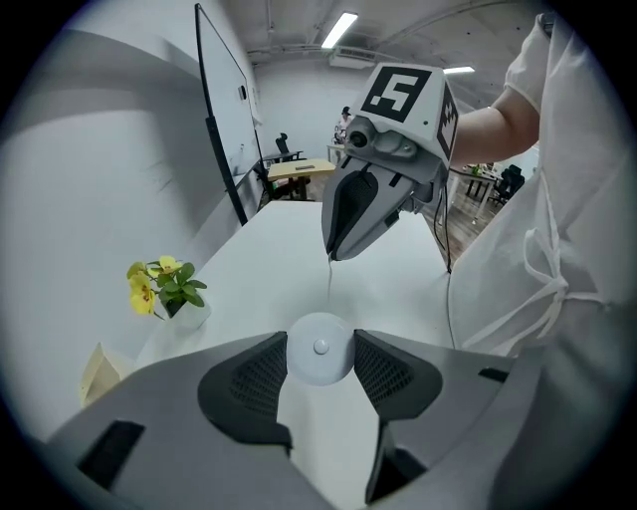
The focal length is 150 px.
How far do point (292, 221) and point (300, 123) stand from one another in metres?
4.228

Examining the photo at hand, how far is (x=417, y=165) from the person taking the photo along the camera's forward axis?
9.8 cm

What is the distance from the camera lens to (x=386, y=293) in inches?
10.29

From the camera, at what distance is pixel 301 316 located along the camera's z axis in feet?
0.801

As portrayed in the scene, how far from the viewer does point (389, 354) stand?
6.6 centimetres

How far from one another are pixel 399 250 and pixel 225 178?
2.240ft

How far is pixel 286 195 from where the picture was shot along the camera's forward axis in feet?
6.841

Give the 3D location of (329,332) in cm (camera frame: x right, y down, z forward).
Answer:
(1.0, 6.0, 11.1)

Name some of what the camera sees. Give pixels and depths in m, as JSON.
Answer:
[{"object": "small round white tape measure", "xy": [320, 348], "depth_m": 0.102}, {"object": "thin white tape", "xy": [327, 284], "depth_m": 0.287}]

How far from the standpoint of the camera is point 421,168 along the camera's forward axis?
0.097m

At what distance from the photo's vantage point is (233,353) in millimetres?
66

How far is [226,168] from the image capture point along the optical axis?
19.75 inches

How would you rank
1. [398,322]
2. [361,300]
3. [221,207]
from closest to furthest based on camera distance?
1. [398,322]
2. [361,300]
3. [221,207]

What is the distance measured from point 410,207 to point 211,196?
1.161 m

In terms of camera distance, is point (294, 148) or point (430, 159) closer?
point (430, 159)

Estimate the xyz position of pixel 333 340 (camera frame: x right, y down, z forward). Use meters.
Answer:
(0.013, 0.065, 0.107)

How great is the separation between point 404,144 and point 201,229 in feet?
3.230

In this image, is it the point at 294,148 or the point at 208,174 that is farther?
the point at 294,148
